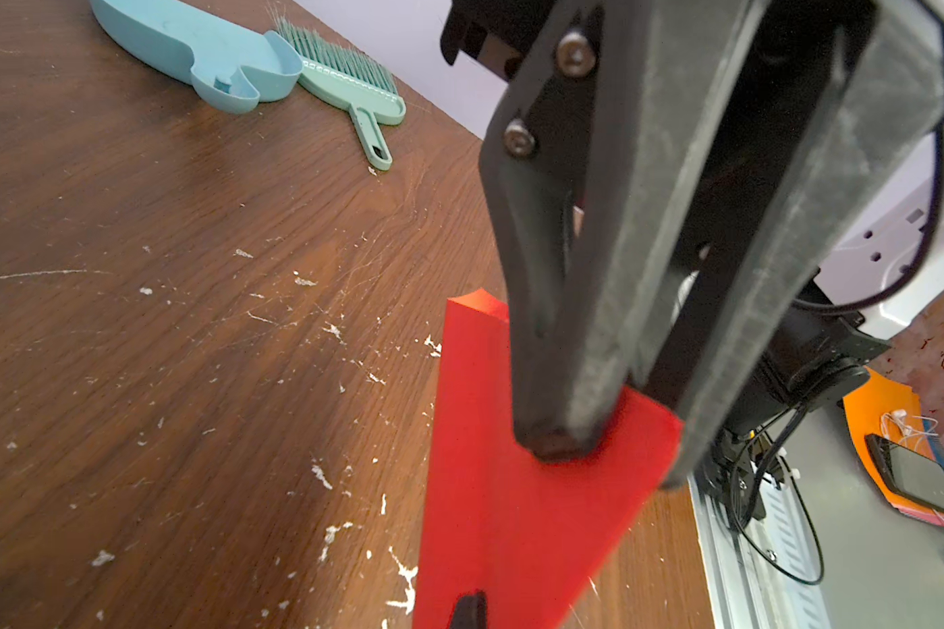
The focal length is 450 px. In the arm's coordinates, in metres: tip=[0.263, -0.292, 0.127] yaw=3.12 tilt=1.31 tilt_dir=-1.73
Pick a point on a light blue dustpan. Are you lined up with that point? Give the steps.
Light blue dustpan: at (241, 67)
Going straight down, the gripper lands at: (479, 605)
Error right in the picture ≈ -0.156 m
Error up in the picture ≈ 0.327 m
Picture right, in the arm's axes = (cos(yaw), sin(yaw)) = (cos(3.12), sin(3.12)) = (-1.000, 0.022)
Picture up, in the arm's axes = (-sin(yaw), cos(yaw)) = (-0.022, -1.000)
Move = error right × picture right + error up × picture up = -0.156 × (-1.000, 0.022) + 0.327 × (-0.022, -1.000) = (0.149, -0.330) m
Goal = tip + move = (0.263, -0.292) + (0.149, -0.330) = (0.412, -0.622) m
Length of the move = √(0.149² + (-0.330)²) = 0.362 m
Lined up (within 0.02 m)? 0.362 ≥ 0.02, so no
